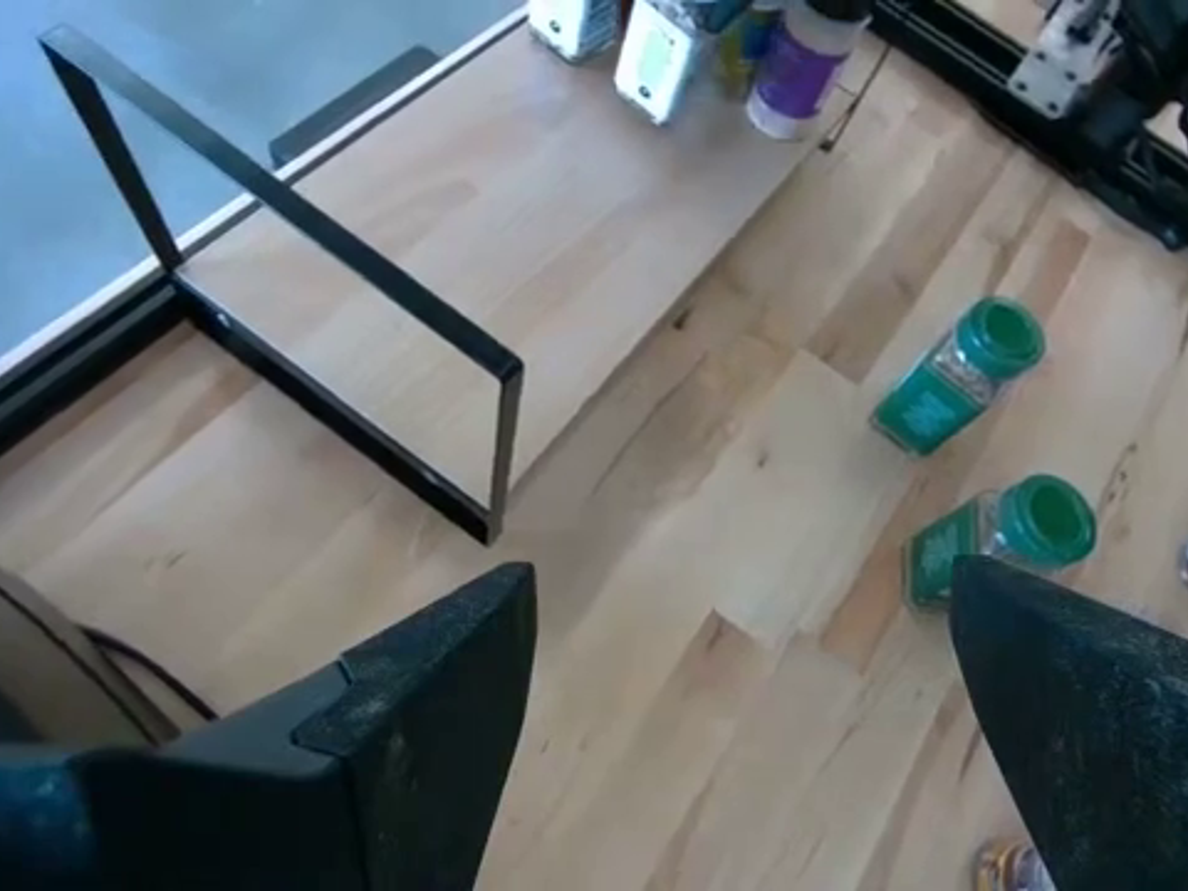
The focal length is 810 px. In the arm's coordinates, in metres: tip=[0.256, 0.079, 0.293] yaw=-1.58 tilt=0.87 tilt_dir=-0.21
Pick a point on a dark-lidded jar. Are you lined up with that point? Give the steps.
Dark-lidded jar: pixel (988, 350)
Where the gripper would land if lowered straight down: (533, 796)
Gap right in the picture ≈ 0.205 m
Gap up in the picture ≈ 0.206 m
Picture right, in the arm's axes = (cos(yaw), sin(yaw)) = (cos(-1.58), sin(-1.58)) = (-0.009, -1.000)
Picture up, in the arm's axes = (-sin(yaw), cos(yaw)) = (1.000, -0.009)
Move = gap right · picture right + gap up · picture up = 0.205 · (-0.009, -1.000) + 0.206 · (1.000, -0.009) = (0.204, -0.207) m
New position = tip + move = (0.256, 0.079) + (0.204, -0.207) = (0.460, -0.128) m
Distance to move = √(0.204² + (-0.207)²) = 0.291 m
Lined up (within 0.02 m)? 0.291 ≥ 0.02, so no
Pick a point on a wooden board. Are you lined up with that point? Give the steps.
Wooden board: pixel (751, 753)
Where the gripper would land if lowered straight down: (533, 796)
Gap right in the picture ≈ 0.107 m
Gap up in the picture ≈ 0.022 m
Picture right, in the arm's axes = (cos(yaw), sin(yaw)) = (cos(-1.58), sin(-1.58)) = (-0.009, -1.000)
Picture up, in the arm's axes = (-sin(yaw), cos(yaw)) = (1.000, -0.009)
Move = gap right · picture right + gap up · picture up = 0.107 · (-0.009, -1.000) + 0.022 · (1.000, -0.009) = (0.021, -0.107) m
New position = tip + move = (0.256, 0.079) + (0.021, -0.107) = (0.277, -0.028) m
Distance to move = √(0.021² + (-0.107)²) = 0.109 m
Lined up (within 0.02 m)? 0.109 ≥ 0.02, so no
